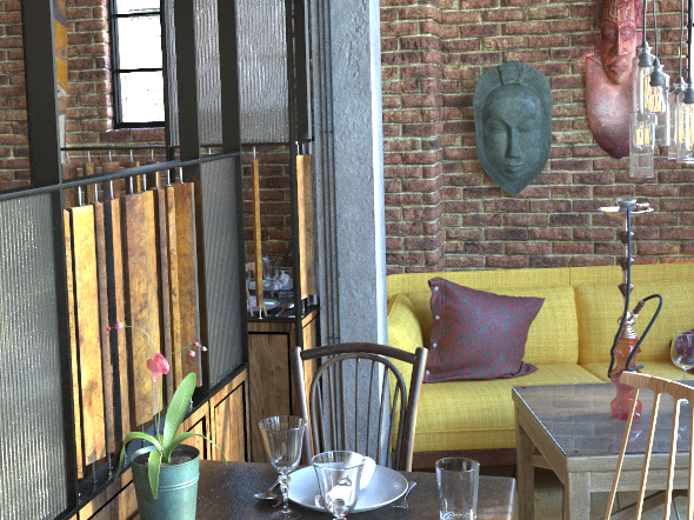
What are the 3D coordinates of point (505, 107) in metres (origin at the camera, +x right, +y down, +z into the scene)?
(0.74, -0.71, 4.86)

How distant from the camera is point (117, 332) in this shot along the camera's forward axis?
211cm

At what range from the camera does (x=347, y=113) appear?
3599 millimetres

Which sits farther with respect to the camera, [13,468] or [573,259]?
[573,259]

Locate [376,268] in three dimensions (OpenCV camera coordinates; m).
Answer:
(0.10, 0.03, 3.67)

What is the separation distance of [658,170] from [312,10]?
6.88 feet

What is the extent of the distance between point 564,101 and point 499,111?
0.31 meters

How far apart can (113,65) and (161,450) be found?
12.4 feet

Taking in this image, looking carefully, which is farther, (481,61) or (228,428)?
(481,61)

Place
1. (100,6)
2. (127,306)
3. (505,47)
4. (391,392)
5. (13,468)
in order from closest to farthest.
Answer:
1. (13,468)
2. (127,306)
3. (391,392)
4. (505,47)
5. (100,6)

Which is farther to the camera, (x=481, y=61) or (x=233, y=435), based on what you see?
(x=481, y=61)

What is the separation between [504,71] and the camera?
191 inches

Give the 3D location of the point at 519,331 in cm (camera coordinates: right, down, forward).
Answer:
(72, 29, 441)

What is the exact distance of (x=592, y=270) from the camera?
4806 mm

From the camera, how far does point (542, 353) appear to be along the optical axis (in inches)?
182

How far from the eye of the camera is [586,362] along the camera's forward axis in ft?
15.4

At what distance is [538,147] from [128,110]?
2.17 meters

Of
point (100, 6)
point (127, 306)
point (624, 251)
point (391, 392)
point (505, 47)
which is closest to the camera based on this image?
point (127, 306)

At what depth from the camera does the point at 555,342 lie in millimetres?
4609

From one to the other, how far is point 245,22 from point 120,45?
228 cm

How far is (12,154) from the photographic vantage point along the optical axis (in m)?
5.56

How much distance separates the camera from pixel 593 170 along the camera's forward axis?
494 centimetres

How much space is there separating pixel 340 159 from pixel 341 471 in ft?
6.34
